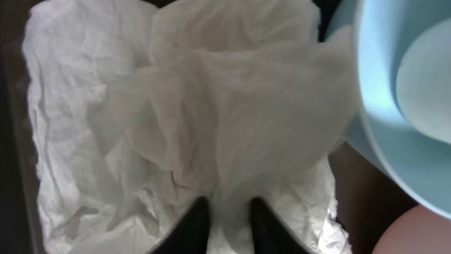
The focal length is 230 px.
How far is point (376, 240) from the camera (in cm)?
13.0
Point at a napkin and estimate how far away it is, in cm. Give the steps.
Location: (183, 121)
Edges: (32, 127), (346, 127)
Span in pixels = 346 - 32 = 314 px
Real span: about 13.4 cm
Distance = focal length * real span / span in pixels = 230 * 13.4 / 314 = 9.8 cm
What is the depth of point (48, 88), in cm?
9.5
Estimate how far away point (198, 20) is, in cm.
9.3
